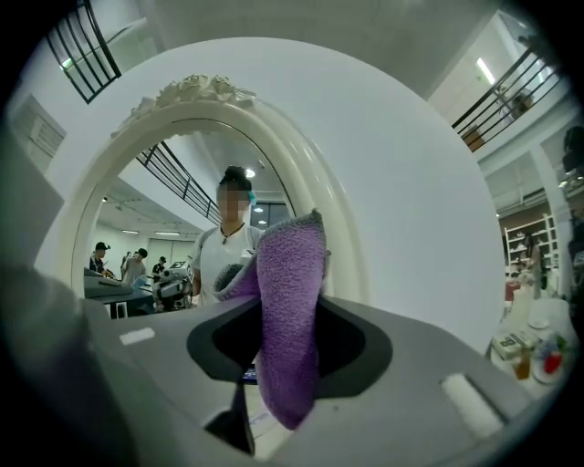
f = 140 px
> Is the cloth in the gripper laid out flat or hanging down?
It's hanging down from the gripper.
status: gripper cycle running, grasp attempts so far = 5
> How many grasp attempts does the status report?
The status reports 5 grasp attempts so far.
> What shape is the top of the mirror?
The top of the mirror is rounded, like an arch.
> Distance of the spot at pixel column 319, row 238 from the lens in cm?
10.1 cm
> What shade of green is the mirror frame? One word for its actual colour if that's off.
White
